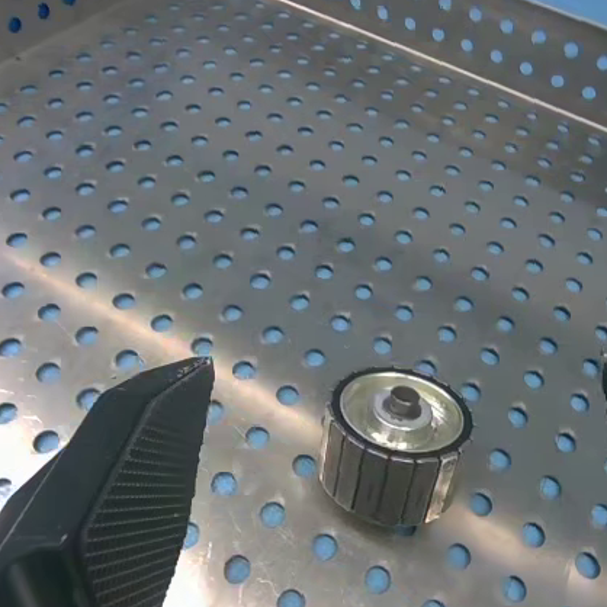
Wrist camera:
[INFO] the metal roller grasp width (centimeters): 3.4
[INFO] camera range to the metal roller (centimeters): 14.0
